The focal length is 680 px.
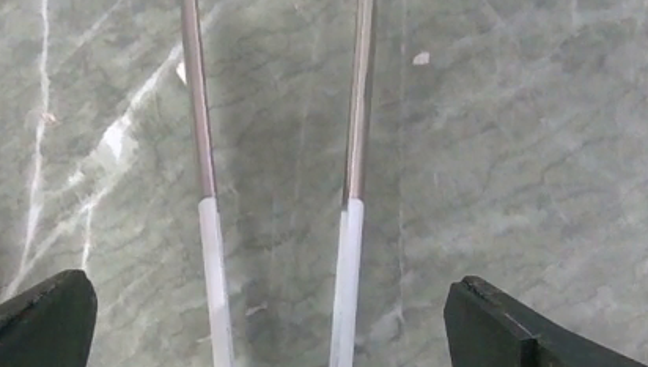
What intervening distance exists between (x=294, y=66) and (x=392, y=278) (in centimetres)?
7.5

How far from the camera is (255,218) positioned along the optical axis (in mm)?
212

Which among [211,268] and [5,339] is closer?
[5,339]

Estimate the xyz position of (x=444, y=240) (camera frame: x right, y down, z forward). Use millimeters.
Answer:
(36, 17, 206)

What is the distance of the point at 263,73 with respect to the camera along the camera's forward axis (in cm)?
22.4

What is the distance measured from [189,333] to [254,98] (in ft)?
0.252

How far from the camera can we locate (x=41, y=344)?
12.0 centimetres

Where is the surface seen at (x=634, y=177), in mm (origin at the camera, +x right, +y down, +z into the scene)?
(93, -2, 208)

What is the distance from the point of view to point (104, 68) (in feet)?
0.747

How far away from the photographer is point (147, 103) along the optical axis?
224 mm

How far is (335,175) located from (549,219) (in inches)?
2.58

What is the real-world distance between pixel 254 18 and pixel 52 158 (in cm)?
8.1

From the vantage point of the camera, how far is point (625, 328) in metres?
0.197

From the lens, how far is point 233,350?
20.2 centimetres

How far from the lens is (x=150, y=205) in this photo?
21.5 cm

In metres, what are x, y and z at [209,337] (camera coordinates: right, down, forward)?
(-0.035, 0.047, 0.203)

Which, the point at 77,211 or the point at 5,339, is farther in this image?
the point at 77,211

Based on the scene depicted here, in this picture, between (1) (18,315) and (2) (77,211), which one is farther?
(2) (77,211)

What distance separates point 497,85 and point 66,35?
0.145 metres

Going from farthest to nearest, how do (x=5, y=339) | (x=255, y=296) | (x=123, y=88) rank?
(x=123, y=88)
(x=255, y=296)
(x=5, y=339)

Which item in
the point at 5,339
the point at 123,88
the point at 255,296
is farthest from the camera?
the point at 123,88

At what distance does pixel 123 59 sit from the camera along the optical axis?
0.228 m
